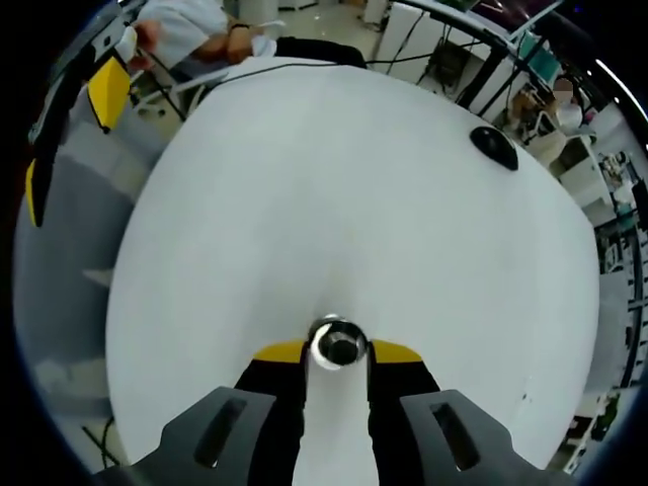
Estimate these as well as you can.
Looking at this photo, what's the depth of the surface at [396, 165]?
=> I'd estimate 21.8 cm.
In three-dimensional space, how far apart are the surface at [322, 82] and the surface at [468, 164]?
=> Just about 24.0 cm.
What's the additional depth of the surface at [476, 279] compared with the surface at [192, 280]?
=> That's about 2.8 cm.
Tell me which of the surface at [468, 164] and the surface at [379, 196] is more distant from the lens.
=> Farther: the surface at [468, 164]
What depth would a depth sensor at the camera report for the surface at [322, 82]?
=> Roughly 24.9 cm from the viewpoint.
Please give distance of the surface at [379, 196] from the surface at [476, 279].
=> The distance is about 14.1 cm.
